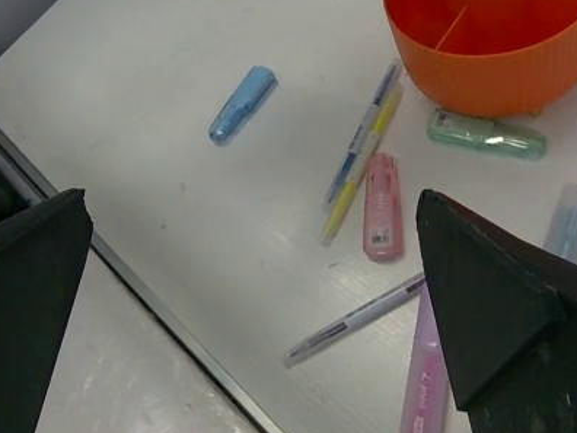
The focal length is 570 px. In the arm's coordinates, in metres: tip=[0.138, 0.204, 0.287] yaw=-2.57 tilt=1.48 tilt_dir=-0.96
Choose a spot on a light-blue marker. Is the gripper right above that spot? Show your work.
Light-blue marker: pixel (350, 158)
Going straight down, the gripper lands at: (429, 388)
Error right in the picture ~ -0.040 m
Error up in the picture ~ 0.179 m
Picture right, in the arm's axes = (cos(yaw), sin(yaw)) = (cos(-2.57), sin(-2.57)) = (-0.841, -0.541)
Picture up, in the arm's axes = (-sin(yaw), cos(yaw)) = (0.541, -0.841)
Move = error right * picture right + error up * picture up = -0.040 * (-0.841, -0.541) + 0.179 * (0.541, -0.841) = (0.130, -0.129) m
Goal = tip + move = (0.138, 0.204) + (0.130, -0.129) = (0.268, 0.075) m
Length of the move = sqrt(0.130**2 + (-0.129)**2) = 0.183 m
Lined up (within 0.02 m)? 0.183 >= 0.02, so no
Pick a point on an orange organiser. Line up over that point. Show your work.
Orange organiser: pixel (496, 15)
Going straight down, the gripper lands at: (429, 388)
Error right in the picture ~ 0.089 m
Error up in the picture ~ 0.215 m
Picture right, in the arm's axes = (cos(yaw), sin(yaw)) = (cos(-2.57), sin(-2.57)) = (-0.841, -0.541)
Picture up, in the arm's axes = (-sin(yaw), cos(yaw)) = (0.541, -0.841)
Move = error right * picture right + error up * picture up = 0.089 * (-0.841, -0.541) + 0.215 * (0.541, -0.841) = (0.041, -0.229) m
Goal = tip + move = (0.138, 0.204) + (0.041, -0.229) = (0.179, -0.025) m
Length of the move = sqrt(0.041**2 + (-0.229)**2) = 0.233 m
Lined up before the move (within 0.02 m)? 0.233 >= 0.02, so no
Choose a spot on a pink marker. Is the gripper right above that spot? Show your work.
Pink marker: pixel (382, 194)
Going straight down, the gripper lands at: (429, 388)
Error right in the picture ~ -0.016 m
Error up in the picture ~ 0.138 m
Picture right, in the arm's axes = (cos(yaw), sin(yaw)) = (cos(-2.57), sin(-2.57)) = (-0.841, -0.541)
Picture up, in the arm's axes = (-sin(yaw), cos(yaw)) = (0.541, -0.841)
Move = error right * picture right + error up * picture up = -0.016 * (-0.841, -0.541) + 0.138 * (0.541, -0.841) = (0.088, -0.107) m
Goal = tip + move = (0.138, 0.204) + (0.088, -0.107) = (0.226, 0.097) m
Length of the move = sqrt(0.088**2 + (-0.107)**2) = 0.139 m
Lined up (within 0.02 m)? 0.139 >= 0.02, so no
